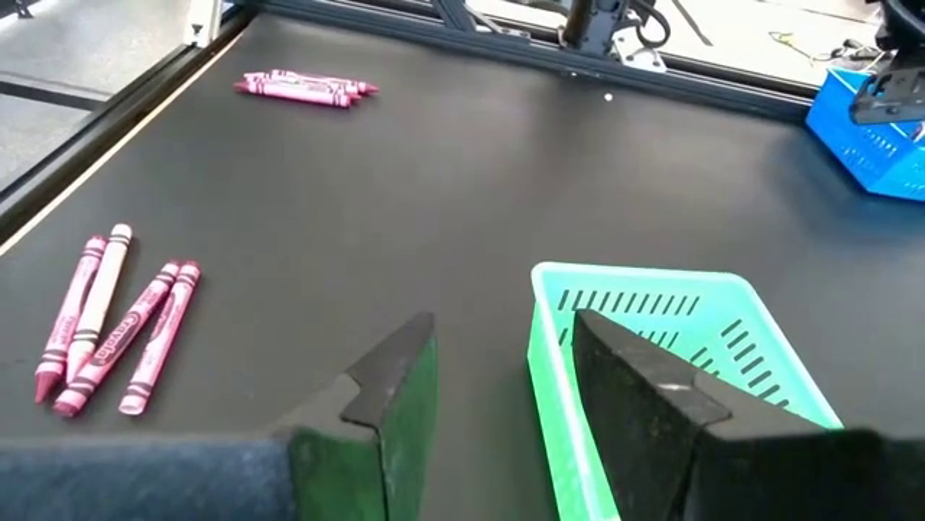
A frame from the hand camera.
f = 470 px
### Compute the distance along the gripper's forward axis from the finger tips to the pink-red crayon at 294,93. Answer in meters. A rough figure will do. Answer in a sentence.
Looking down the gripper's axis, the fingertips are behind the pink-red crayon at 294,93 by 0.30 meters.

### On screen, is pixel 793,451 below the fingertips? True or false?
True.

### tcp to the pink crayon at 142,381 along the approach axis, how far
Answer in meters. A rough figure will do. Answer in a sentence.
Looking down the gripper's axis, the fingertips are behind the pink crayon at 142,381 by 0.07 meters.

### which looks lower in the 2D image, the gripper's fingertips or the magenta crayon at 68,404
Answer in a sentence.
In the 2D image, the magenta crayon at 68,404 appears lower than the gripper's fingertips.

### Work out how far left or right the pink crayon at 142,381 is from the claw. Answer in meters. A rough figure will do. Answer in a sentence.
Laterally, the pink crayon at 142,381 lies away from the gripper tips by 0.14 meters left.

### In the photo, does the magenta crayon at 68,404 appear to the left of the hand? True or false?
true

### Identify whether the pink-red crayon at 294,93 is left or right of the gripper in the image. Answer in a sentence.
From the hand's current position, the pink-red crayon at 294,93 is to the left.

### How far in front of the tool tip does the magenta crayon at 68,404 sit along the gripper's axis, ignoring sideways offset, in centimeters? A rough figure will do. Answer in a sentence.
In the gripper's forward direction, the gap from the tips to the magenta crayon at 68,404 measures 6 centimeters.

